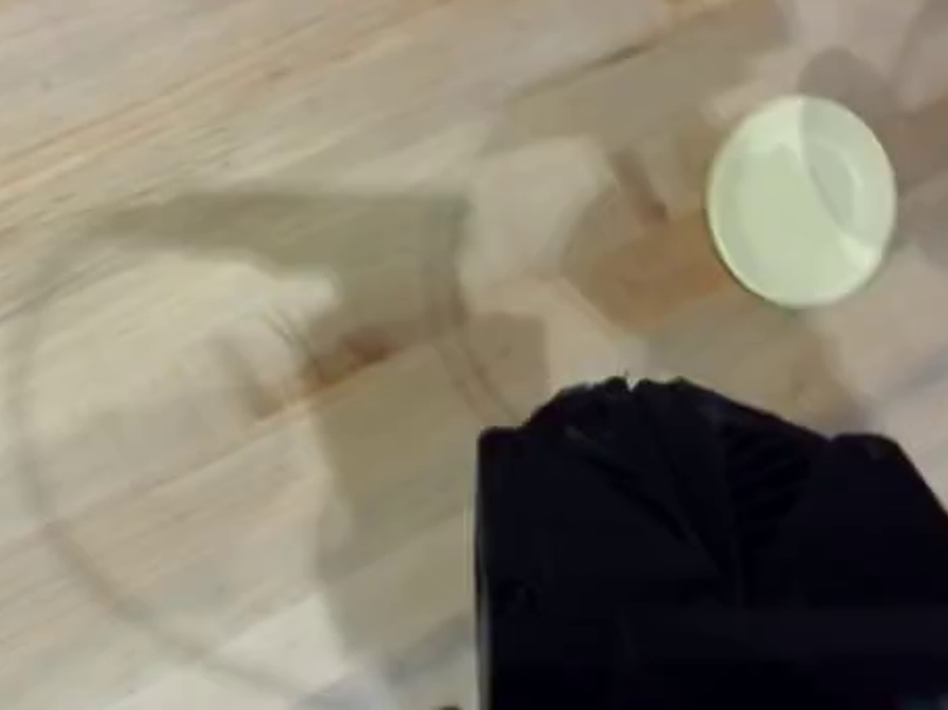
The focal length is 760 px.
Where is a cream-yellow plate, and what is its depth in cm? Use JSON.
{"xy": [800, 211], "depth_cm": 41.9}
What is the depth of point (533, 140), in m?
0.390
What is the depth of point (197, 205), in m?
0.357
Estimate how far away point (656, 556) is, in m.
0.137
